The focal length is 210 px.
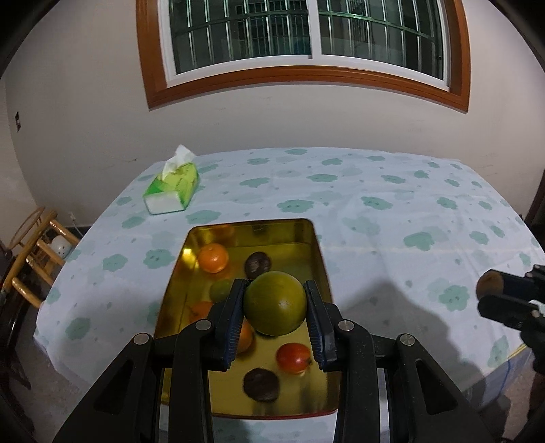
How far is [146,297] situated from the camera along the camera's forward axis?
25.5cm

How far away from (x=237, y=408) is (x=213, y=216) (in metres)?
0.323

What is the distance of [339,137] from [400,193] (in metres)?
0.486

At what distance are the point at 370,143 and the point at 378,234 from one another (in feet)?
2.120

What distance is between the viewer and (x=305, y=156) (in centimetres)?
57.7

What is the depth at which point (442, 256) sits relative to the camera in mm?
265

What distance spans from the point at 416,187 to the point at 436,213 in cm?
10.4

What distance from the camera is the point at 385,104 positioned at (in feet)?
2.170

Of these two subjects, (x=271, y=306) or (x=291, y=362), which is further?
(x=291, y=362)

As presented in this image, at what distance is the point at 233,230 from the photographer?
29.2 centimetres

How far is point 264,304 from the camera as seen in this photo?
97mm

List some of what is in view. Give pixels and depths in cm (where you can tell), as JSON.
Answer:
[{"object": "gold-lined tin", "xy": [295, 255], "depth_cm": 29.8}, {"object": "round green fruit", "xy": [274, 303], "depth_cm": 9.6}, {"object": "brown fruit", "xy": [489, 285]}, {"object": "red tomato", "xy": [294, 358], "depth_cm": 16.8}, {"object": "cloud-print cloth", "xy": [392, 211], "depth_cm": 36.0}, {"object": "green tissue pack", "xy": [172, 189], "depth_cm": 38.6}]

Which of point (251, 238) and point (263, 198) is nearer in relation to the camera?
point (251, 238)

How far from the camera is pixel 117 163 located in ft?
2.966

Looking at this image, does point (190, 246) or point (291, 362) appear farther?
point (190, 246)

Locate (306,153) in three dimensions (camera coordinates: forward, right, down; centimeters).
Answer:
(59.1, 9.7, -23.1)

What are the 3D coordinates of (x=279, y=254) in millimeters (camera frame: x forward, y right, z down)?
(301, 8, 34)

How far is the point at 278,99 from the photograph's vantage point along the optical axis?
2.326 ft
